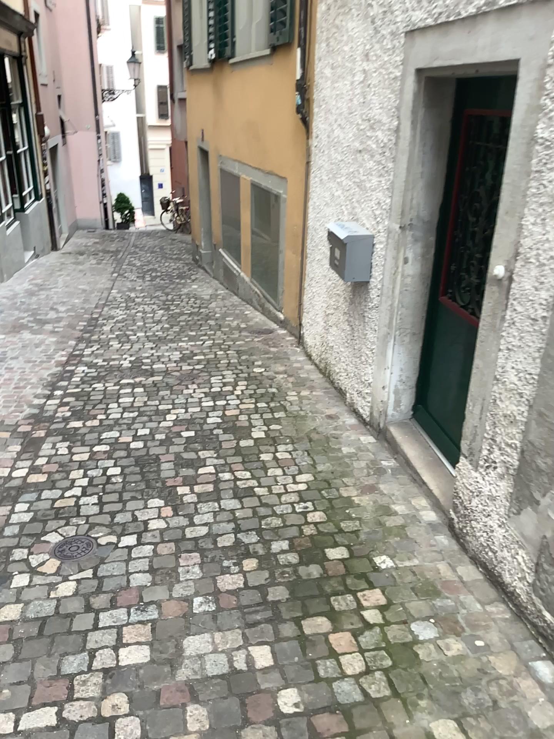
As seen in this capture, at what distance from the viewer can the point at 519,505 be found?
2.20 m

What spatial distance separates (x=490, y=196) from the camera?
9.07 feet

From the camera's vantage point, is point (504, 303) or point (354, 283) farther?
point (354, 283)

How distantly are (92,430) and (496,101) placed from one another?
9.51 ft

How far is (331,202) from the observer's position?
14.7ft

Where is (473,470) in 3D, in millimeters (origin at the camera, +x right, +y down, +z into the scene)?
(798, 441, 2477)

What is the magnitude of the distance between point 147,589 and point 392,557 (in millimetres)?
1006

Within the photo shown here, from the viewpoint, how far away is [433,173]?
3.06 meters

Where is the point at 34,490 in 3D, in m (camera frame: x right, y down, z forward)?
(-1.22, 0.66, 3.11)

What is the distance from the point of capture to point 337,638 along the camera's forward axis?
2105 millimetres

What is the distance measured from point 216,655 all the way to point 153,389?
2.71m

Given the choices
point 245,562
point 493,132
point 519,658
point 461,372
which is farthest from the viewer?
point 461,372

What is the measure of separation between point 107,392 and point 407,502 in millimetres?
2440

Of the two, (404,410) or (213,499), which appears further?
(404,410)

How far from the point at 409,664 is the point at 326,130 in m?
3.67

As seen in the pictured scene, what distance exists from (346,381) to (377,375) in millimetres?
745

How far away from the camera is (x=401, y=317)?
3457 millimetres

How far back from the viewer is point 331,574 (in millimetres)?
2453

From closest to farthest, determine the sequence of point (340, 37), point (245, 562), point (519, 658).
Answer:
point (519, 658), point (245, 562), point (340, 37)

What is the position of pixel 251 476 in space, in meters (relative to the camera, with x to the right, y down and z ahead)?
(-0.13, 0.62, 3.29)

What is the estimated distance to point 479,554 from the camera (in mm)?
2480

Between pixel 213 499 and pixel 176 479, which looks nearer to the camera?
pixel 213 499

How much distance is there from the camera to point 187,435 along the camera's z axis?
3.80 meters
